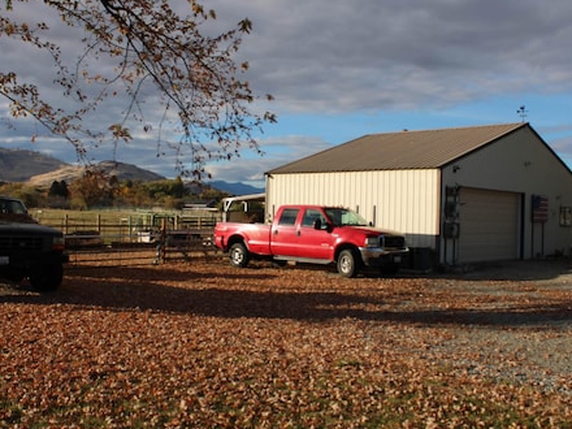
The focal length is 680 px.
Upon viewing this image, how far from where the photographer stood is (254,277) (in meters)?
16.7

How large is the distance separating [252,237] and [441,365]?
11.8 meters

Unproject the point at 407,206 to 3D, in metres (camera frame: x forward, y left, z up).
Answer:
(20.30, -3.66, 0.25)

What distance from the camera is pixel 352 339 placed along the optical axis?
8.75 m

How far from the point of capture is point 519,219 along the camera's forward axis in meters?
24.2

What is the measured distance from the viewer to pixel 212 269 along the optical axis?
18.5m

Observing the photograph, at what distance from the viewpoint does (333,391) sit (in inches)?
243

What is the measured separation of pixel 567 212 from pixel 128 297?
65.5 ft

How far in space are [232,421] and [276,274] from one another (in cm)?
1197

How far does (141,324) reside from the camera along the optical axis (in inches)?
381

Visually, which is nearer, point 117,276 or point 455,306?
point 455,306

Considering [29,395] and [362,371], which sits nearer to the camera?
[29,395]

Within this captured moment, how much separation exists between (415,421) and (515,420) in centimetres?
82

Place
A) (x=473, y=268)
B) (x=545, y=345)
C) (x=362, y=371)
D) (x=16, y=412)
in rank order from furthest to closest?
(x=473, y=268), (x=545, y=345), (x=362, y=371), (x=16, y=412)

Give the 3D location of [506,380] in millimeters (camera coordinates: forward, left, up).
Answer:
(6757, -2218, -1668)

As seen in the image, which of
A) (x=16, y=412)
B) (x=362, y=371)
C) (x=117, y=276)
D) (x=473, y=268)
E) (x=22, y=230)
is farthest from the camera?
(x=473, y=268)

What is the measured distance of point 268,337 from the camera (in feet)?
28.9

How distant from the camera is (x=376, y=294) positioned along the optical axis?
13.5 m

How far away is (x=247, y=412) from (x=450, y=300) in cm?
812

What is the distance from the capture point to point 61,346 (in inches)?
313

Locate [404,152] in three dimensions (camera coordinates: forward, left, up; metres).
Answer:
(22.97, -4.05, 2.10)

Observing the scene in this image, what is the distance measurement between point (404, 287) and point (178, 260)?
831 cm

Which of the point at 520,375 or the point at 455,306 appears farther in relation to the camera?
the point at 455,306
